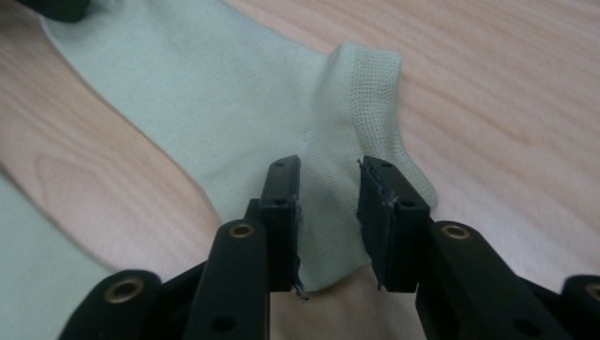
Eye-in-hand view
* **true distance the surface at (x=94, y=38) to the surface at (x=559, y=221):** 8.2 in
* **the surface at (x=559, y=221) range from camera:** 4.3 in
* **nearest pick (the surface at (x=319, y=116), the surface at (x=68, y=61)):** The surface at (x=319, y=116)
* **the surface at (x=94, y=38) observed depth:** 5.6 in
